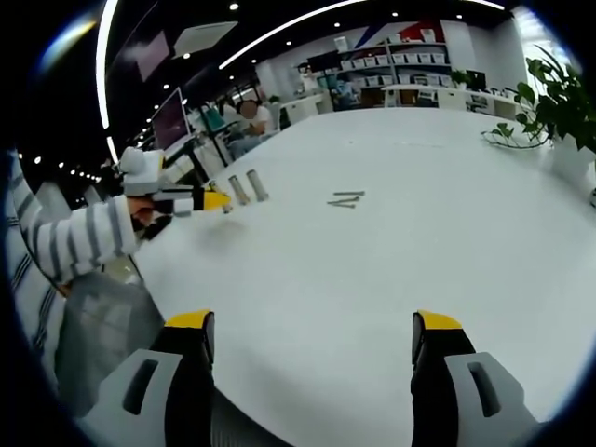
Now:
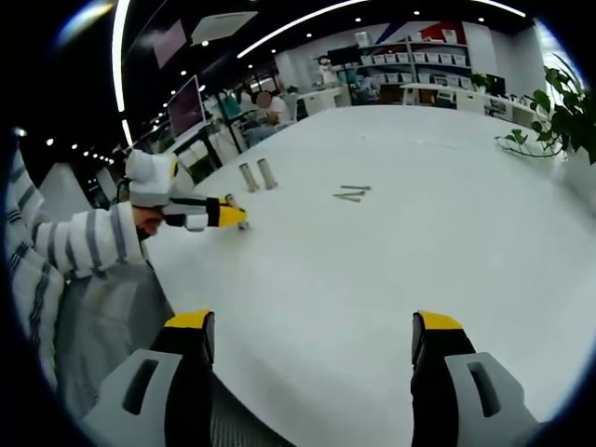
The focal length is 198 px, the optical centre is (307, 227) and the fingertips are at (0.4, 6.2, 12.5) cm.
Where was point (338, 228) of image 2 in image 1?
[335, 236]
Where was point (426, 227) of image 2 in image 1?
[423, 228]
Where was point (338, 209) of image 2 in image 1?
[332, 216]
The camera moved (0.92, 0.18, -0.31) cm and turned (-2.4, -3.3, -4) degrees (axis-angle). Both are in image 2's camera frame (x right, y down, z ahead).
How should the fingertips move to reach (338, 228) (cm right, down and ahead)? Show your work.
In image 1: (335, 236)
Lens distortion: small
With the camera's turn undone = (335, 236) rotated by (2.4, 3.3, 4) degrees = (346, 230)
Disparity in x = 346 - 338 = 8 px, too small to triangulate
Estimated depth ≈ 25.7 cm
Right of the camera = (x - centre x) × depth / focal length = (338 - 307) × 25.7 / 198 = 4.0 cm
Down from the camera = (y - centre y) × depth / focal length = (228 - 227) × 25.7 / 198 = 0.1 cm
From the fingertips = (right, down, depth) - fingertips = (4.0, 0.1, 25.7) - (0.4, 6.2, 12.5) = (3.6, -6.1, 13.2) cm
Is that point where the fingertips would close? no
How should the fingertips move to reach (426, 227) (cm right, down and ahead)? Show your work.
In image 1: (423, 228)
Lens distortion: too large to triangulate
Estimated depth ≈ 21.3 cm
Right of the camera ≈ 14.8 cm
Down from the camera ≈ 0.0 cm
From the fingertips = (right, down, depth) - fingertips = (14.8, 0.0, 21.3) - (0.4, 6.2, 12.5) = (14.4, -6.2, 8.8) cm
Is that point where the fingertips would close? no
